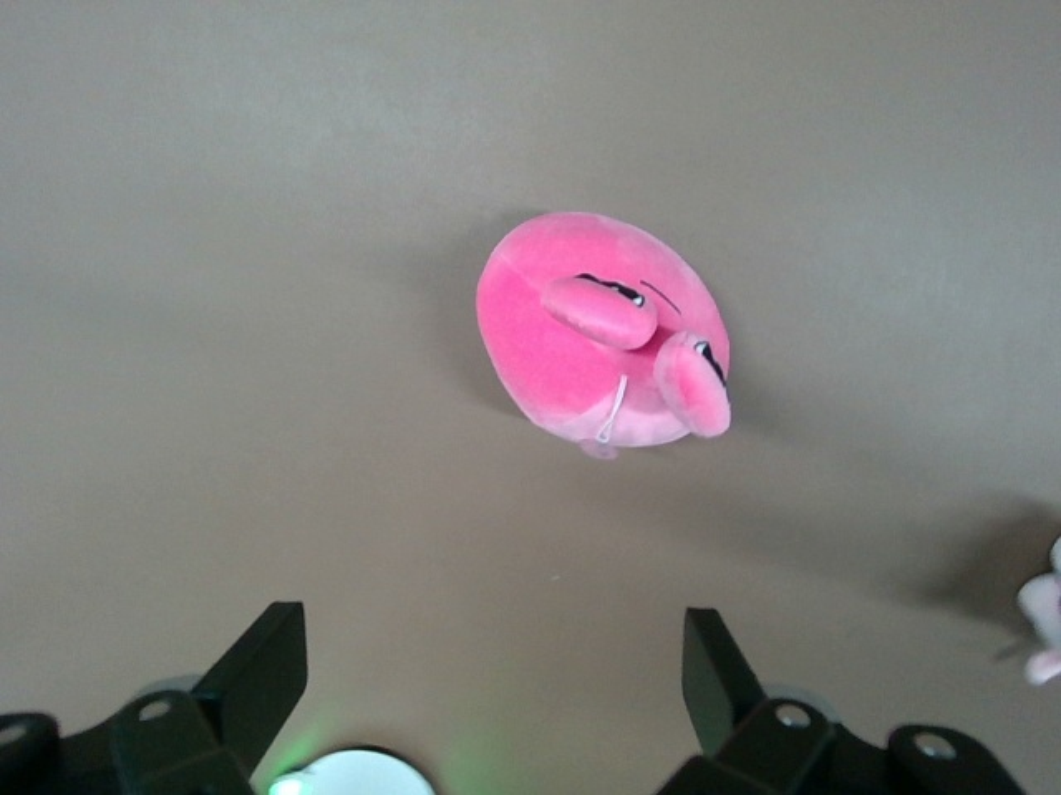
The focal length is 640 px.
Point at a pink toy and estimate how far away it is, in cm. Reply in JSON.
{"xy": [605, 338], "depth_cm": 32.7}
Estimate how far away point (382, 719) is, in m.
0.605
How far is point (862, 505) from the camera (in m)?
0.538
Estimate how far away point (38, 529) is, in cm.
57.1
